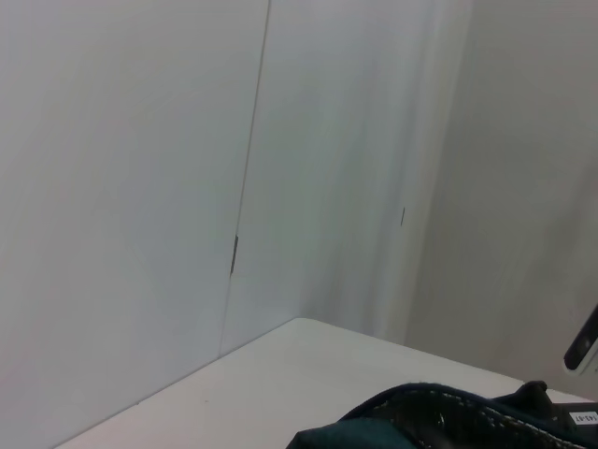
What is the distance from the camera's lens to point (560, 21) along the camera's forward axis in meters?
1.48

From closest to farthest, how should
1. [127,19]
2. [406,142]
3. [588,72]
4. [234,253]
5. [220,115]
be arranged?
[127,19], [220,115], [234,253], [406,142], [588,72]

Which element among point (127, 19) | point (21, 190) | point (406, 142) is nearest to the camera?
point (21, 190)

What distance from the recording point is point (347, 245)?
38.89 inches

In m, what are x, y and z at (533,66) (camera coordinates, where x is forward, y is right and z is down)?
(1.512, 0.634, -0.422)

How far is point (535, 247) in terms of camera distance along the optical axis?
1559mm

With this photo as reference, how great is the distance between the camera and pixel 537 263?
5.122 ft

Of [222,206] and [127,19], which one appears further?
[222,206]

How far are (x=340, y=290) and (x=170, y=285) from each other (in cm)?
53.2

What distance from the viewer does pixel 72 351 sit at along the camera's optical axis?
0.43 meters

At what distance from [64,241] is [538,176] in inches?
55.51

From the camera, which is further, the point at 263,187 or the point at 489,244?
the point at 489,244

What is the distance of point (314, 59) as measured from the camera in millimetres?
695

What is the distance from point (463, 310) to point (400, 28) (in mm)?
937

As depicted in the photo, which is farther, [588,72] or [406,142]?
[588,72]

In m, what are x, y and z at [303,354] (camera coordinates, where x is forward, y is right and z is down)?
(0.728, 0.013, 0.162)

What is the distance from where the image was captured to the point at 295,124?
2.261ft

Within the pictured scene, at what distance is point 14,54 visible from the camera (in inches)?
12.96

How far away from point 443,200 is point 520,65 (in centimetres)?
40.9

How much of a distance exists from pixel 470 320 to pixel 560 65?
72.9 centimetres

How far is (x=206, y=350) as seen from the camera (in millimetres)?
622

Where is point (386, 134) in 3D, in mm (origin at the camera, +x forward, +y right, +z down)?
(1044, 171, -170)

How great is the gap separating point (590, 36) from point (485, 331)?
2.723 feet
